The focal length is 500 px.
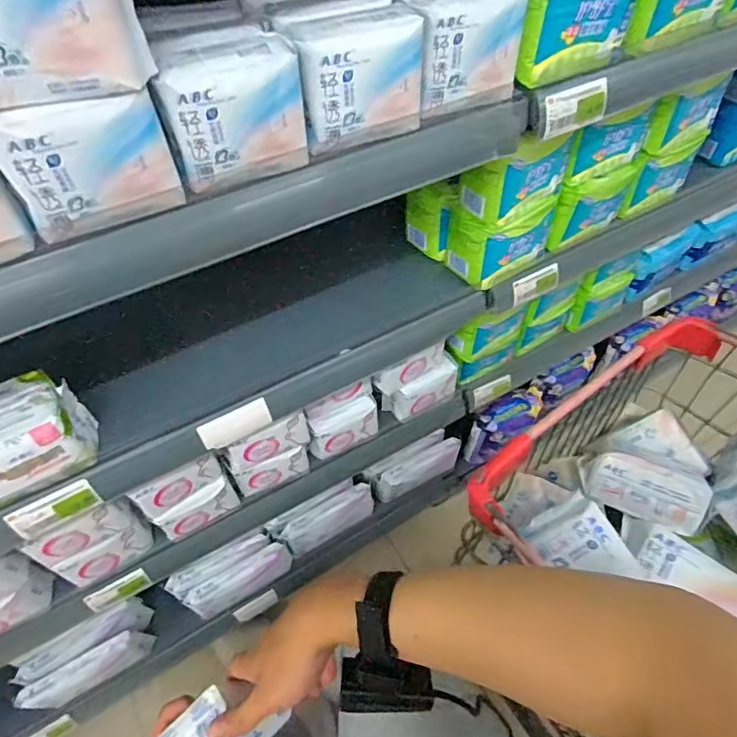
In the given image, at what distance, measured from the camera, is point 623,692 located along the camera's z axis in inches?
10.63

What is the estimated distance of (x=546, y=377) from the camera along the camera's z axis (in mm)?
1010

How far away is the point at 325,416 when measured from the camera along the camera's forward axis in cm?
72.9

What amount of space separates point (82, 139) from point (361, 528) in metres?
0.82

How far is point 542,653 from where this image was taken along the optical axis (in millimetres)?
300

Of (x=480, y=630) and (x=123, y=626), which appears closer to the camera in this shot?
(x=480, y=630)

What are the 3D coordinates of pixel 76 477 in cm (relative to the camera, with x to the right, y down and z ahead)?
(-30.2, 11.3, 51.7)

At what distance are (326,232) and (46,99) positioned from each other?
40.4cm

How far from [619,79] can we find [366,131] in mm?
289

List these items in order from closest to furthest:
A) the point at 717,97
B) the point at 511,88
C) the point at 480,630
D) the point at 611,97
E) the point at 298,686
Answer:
the point at 480,630
the point at 298,686
the point at 511,88
the point at 611,97
the point at 717,97

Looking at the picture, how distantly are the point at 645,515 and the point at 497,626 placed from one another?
0.827 feet

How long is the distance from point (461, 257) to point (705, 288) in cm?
80.2

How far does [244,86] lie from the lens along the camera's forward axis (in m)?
0.33

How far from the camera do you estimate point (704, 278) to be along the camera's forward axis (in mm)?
1085

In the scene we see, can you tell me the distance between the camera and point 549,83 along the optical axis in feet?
1.56

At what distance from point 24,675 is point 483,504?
0.78 meters

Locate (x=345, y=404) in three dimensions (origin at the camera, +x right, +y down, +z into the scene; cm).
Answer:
(-3.4, 5.3, 73.7)

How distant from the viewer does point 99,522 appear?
23.77 inches

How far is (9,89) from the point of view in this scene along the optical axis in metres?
0.28

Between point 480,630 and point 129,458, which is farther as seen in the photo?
point 129,458

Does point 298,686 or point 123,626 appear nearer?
point 298,686

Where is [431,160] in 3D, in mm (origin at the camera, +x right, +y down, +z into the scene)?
(58, -192, 463)

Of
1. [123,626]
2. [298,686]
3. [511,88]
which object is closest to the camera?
[298,686]
